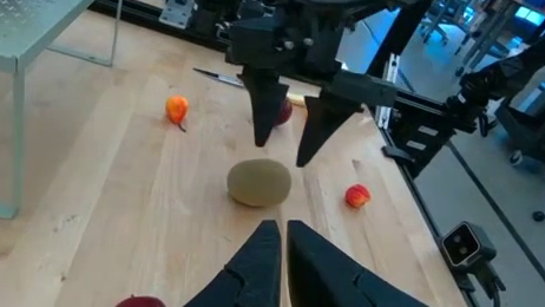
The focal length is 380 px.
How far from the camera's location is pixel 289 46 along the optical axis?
0.32 metres

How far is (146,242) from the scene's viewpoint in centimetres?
34.5

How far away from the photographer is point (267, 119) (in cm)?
41.2

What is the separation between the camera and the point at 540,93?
356.3 centimetres

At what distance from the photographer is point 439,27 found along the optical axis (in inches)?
197.01

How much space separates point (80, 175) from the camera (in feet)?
1.23

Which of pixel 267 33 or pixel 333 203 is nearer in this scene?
pixel 267 33

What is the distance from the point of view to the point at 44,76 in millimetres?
477

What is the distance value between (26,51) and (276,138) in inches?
14.65

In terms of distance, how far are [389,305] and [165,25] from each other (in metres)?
0.73

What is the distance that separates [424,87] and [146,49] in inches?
127.61

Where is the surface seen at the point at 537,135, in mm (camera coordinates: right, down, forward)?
(2198, -149, 3332)

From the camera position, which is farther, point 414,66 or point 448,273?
point 414,66

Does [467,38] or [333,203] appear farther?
[467,38]

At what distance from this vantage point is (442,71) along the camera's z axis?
4088 mm

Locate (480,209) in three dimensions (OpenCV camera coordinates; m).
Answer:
(1.354, 0.369, 2.574)

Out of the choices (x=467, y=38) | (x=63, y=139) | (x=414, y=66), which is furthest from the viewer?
(x=467, y=38)

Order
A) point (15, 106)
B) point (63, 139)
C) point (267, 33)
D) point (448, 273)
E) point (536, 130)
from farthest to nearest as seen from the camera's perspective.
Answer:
point (536, 130) → point (448, 273) → point (63, 139) → point (267, 33) → point (15, 106)

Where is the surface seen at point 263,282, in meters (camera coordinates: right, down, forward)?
(-0.002, 0.023, 0.068)

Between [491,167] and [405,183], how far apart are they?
2.99m

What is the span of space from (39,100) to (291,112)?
37.9cm

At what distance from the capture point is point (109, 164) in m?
0.40

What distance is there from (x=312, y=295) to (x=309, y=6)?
0.30 m
